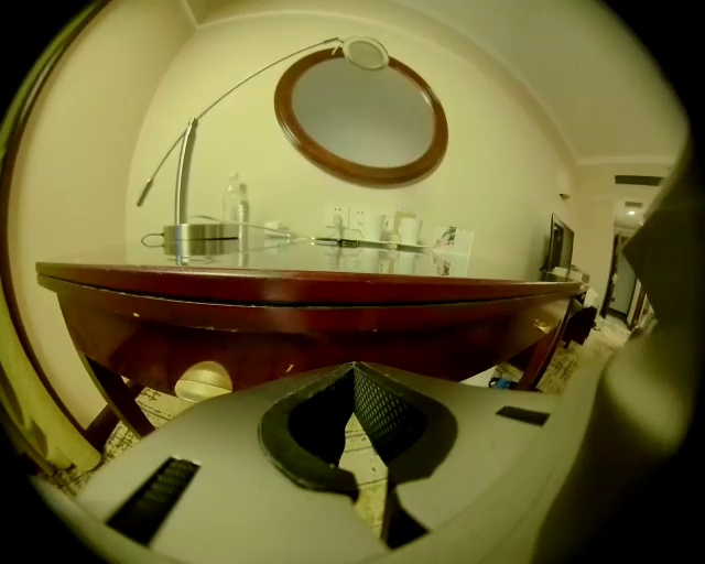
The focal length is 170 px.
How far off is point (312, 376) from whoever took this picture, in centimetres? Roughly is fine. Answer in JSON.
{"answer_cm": 9}
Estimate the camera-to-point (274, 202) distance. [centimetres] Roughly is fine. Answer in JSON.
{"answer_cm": 55}
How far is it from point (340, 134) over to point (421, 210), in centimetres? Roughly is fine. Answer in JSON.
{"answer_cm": 46}
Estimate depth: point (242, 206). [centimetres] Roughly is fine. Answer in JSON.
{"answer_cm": 53}
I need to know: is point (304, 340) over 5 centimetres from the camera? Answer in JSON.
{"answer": true}
